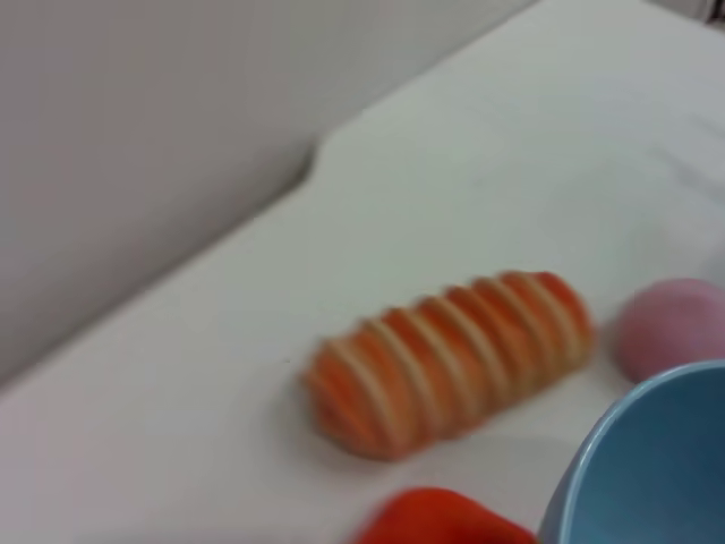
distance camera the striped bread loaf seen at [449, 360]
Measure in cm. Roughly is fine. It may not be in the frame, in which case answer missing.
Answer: 30 centimetres
